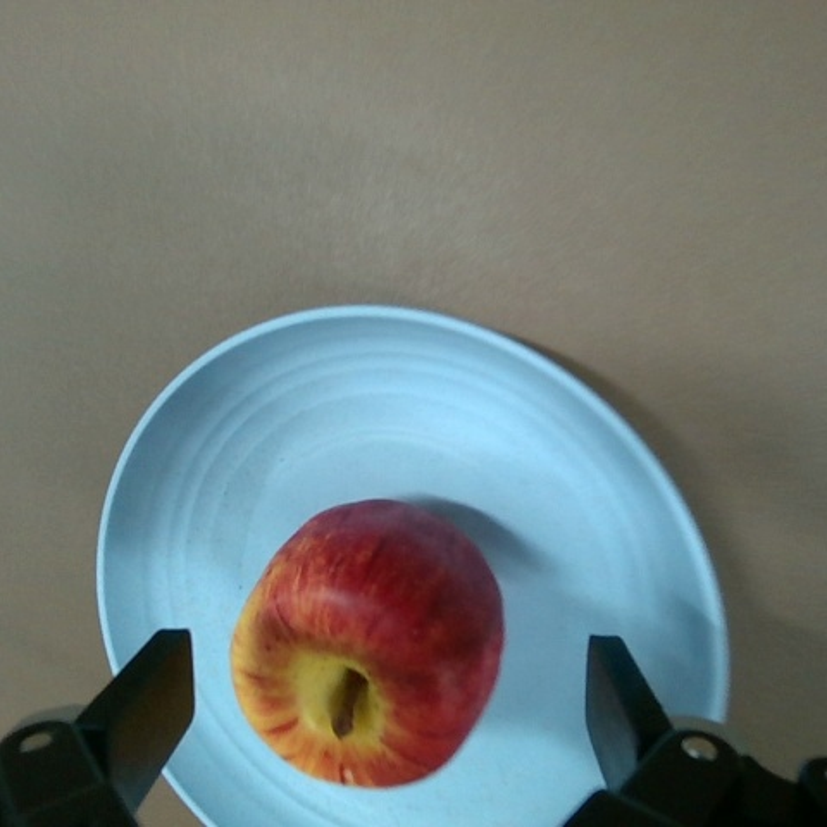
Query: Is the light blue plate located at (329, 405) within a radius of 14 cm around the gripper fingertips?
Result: yep
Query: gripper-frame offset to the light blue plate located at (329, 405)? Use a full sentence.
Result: The fingertips will meet the light blue plate located at (329, 405) after a gripper-frame move of 2.2 cm to the left, 6.3 cm up and 5.2 cm forward.
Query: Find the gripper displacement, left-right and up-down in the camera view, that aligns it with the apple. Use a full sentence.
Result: For the TCP to aim directly at the apple, the required in-plane correction is 0.5 cm to the left and 1.3 cm up.
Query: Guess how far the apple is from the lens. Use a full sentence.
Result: The camera sees the apple at a depth of 15.5 cm.
